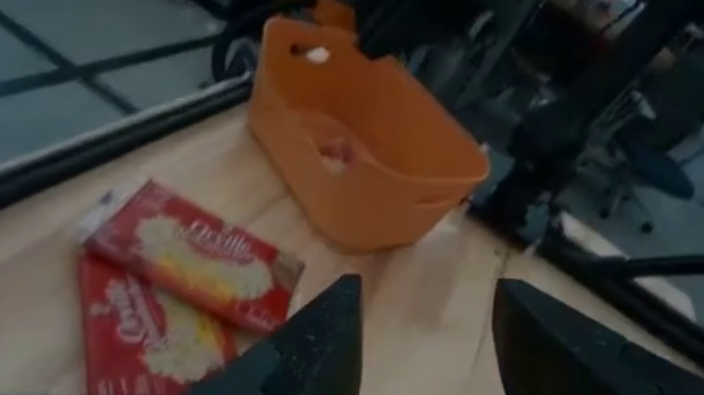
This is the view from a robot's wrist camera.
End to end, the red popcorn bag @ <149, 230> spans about 16.8 cm.
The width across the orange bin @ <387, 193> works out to 28.2 cm.
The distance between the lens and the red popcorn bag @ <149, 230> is 41.1 cm.
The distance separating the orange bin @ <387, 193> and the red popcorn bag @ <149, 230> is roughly 20.6 cm.
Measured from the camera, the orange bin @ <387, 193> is 49.0 cm away.
